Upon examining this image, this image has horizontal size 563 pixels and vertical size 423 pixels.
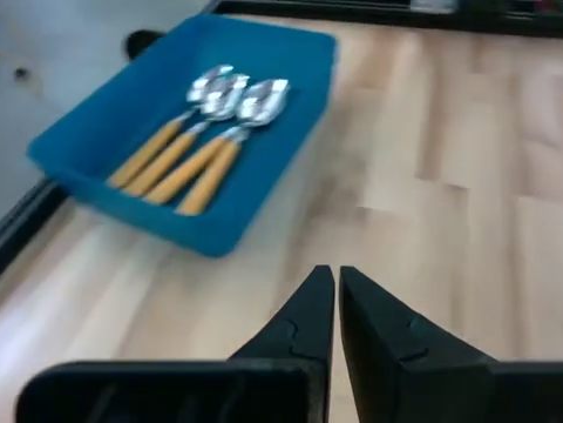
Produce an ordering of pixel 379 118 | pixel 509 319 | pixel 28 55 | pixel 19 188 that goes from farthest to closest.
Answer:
pixel 28 55 > pixel 19 188 > pixel 379 118 > pixel 509 319

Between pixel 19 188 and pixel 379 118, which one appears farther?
pixel 19 188

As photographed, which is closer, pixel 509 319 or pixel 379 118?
pixel 509 319

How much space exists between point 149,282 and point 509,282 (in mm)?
276

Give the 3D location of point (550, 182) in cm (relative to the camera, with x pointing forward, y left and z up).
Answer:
(32.4, -24.0, 2.6)

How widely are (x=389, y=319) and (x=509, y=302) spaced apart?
24.3 cm

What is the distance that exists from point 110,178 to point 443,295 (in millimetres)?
314

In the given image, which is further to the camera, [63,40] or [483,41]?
[63,40]

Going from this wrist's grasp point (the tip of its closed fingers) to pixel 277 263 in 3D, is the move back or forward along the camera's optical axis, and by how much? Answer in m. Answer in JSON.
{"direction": "forward", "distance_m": 0.195}

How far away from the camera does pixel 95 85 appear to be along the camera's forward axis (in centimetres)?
207.1

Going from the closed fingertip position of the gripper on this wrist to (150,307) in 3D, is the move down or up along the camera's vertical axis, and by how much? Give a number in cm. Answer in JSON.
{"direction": "down", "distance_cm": 5.3}

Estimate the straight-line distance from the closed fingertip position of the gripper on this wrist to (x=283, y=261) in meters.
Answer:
0.198

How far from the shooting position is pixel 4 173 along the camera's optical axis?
5.576ft

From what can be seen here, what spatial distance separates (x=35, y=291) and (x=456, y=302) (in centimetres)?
32.6

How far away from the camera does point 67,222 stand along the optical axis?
354 millimetres

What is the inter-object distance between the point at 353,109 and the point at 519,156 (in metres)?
0.170

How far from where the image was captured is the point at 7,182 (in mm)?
1659

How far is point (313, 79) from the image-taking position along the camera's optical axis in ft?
1.148

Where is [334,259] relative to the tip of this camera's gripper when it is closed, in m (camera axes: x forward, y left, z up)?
(0.192, -0.027, -0.018)

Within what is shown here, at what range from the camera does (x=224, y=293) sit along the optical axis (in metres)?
0.293

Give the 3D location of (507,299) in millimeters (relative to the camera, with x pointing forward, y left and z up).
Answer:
(264, -163, -63)

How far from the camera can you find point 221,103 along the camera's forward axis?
1.363ft

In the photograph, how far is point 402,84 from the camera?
43.1cm

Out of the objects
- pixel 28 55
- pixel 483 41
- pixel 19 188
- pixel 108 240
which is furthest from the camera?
pixel 28 55

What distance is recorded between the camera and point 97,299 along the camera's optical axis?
0.987 feet

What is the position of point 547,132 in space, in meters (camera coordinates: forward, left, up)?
(0.362, -0.265, 0.079)

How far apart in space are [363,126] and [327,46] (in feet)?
0.285
